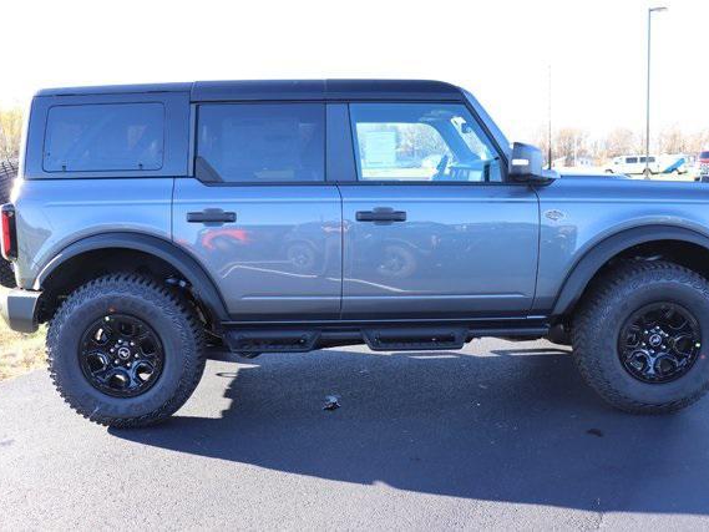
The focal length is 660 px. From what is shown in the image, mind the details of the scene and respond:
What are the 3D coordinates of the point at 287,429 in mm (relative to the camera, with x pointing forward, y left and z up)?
(4149, 425, -1031)

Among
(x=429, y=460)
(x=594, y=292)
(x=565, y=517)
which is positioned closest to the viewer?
(x=565, y=517)

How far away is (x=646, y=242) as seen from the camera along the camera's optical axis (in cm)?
428

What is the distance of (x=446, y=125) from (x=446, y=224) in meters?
0.69

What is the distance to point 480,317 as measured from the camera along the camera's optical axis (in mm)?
4300

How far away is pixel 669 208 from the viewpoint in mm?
4170

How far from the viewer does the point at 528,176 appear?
4090 millimetres

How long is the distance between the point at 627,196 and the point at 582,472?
5.87 ft

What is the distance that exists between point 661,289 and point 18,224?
402cm

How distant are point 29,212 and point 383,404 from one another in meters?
2.58

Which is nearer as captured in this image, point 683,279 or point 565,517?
point 565,517

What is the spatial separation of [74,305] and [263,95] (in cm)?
176

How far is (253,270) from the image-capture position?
161 inches

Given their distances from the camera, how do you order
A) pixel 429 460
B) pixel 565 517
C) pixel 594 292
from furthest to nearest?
pixel 594 292, pixel 429 460, pixel 565 517

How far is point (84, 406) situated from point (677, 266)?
12.8ft

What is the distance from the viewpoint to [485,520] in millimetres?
3031

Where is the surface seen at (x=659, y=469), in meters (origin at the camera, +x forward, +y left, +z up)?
(3.48, -1.63, -1.08)

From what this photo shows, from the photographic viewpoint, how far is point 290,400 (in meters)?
4.66

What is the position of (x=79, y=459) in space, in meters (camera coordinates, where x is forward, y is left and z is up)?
(3.78, 1.58, -1.11)

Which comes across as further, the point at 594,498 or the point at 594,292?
the point at 594,292

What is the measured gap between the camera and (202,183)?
13.5 feet

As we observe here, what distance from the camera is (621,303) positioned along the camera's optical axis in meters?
4.14

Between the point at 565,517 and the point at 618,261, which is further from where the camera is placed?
the point at 618,261
